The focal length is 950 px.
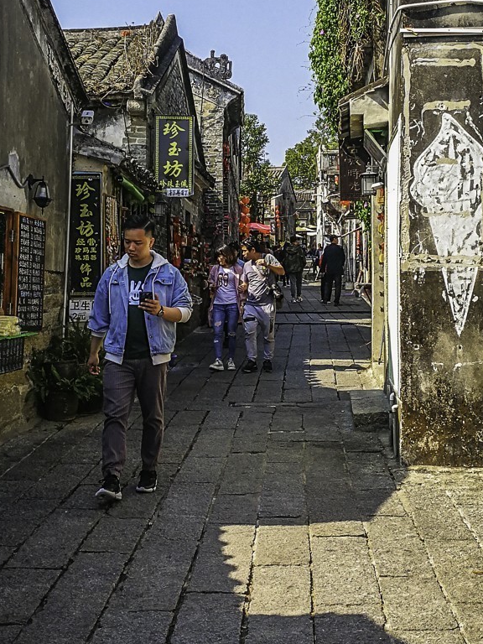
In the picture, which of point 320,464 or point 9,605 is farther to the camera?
point 320,464

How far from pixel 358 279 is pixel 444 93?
27298 millimetres

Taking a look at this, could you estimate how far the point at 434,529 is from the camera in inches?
247

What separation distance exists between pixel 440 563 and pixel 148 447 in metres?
2.51

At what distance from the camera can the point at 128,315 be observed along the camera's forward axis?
688cm

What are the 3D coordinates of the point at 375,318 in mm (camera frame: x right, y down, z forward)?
(1987, -62, 14027)

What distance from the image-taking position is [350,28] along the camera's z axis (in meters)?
12.0

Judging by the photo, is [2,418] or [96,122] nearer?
[2,418]

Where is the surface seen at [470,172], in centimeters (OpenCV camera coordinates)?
(197, -129, 801)

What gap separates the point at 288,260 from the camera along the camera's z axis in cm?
2875

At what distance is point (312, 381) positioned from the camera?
43.7 ft

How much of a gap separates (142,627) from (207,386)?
8.36 m

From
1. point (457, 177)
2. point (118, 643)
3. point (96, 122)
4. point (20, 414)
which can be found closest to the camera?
point (118, 643)

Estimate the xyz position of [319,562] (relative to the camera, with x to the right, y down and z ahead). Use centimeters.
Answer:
(46, 139, 560)

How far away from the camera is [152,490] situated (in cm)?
728

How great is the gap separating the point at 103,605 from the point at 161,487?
8.31 feet

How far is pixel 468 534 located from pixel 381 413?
3603mm

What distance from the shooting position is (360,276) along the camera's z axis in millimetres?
32819

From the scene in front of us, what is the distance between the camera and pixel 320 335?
19.3 meters

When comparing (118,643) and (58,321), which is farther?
(58,321)

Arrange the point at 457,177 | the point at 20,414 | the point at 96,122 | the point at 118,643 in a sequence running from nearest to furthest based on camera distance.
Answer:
the point at 118,643 < the point at 457,177 < the point at 20,414 < the point at 96,122

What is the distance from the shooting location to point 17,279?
31.8ft

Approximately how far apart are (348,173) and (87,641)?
12.3 metres
